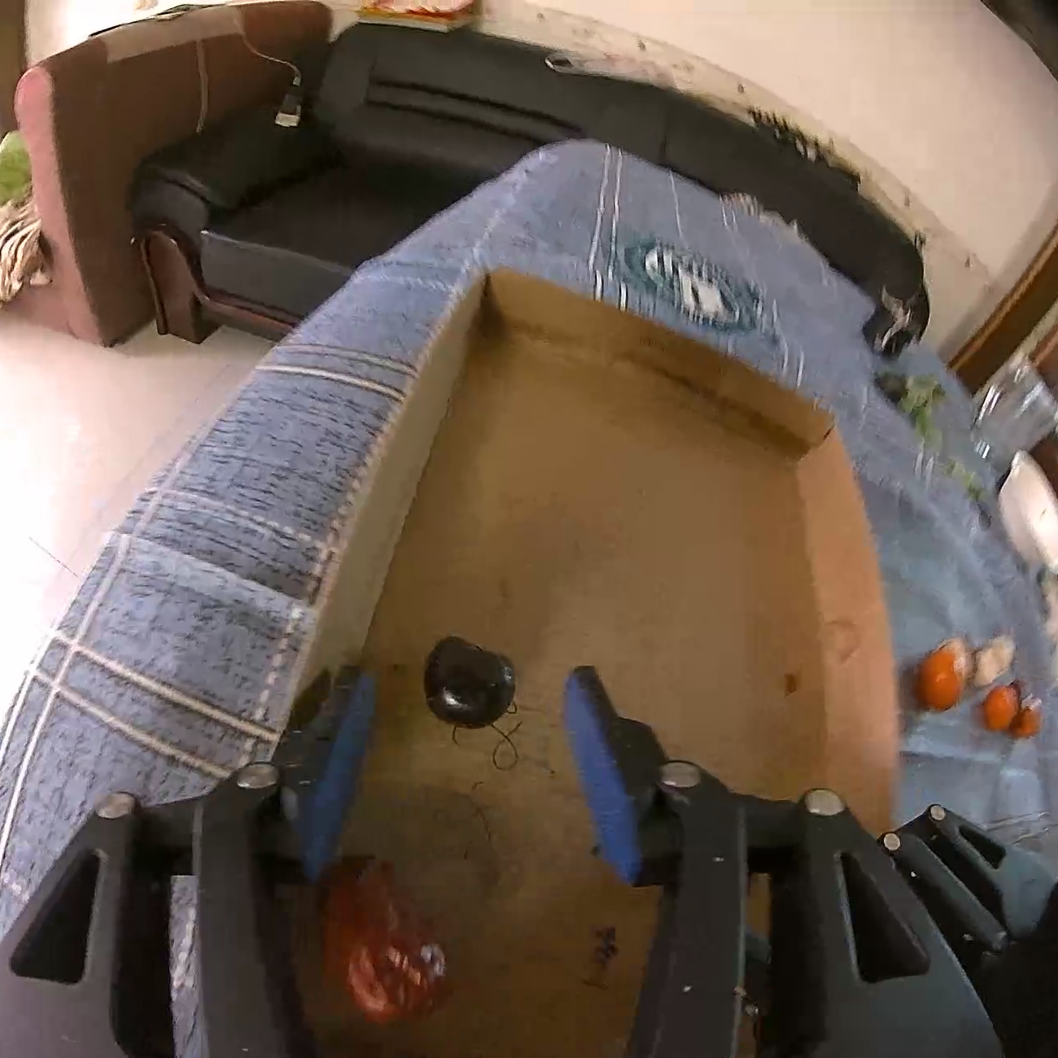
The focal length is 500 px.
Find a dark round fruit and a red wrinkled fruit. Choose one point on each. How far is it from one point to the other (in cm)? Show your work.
Dark round fruit: at (468, 691), depth ≈ 13.0 cm
Red wrinkled fruit: at (382, 952), depth ≈ 8.5 cm
Offset across the image ≈ 5.7 cm
Depth offset = 13.0 - 8.5 = 4.5 cm
Straight-line distance = sqrt(offset across the image^2 + depth offset^2) = sqrt(5.7^2 + 4.5^2) = 7.3 cm
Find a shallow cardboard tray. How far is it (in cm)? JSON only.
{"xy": [829, 519], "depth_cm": 20.4}
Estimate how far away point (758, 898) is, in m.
0.124
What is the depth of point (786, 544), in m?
0.207
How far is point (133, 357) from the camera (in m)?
1.088
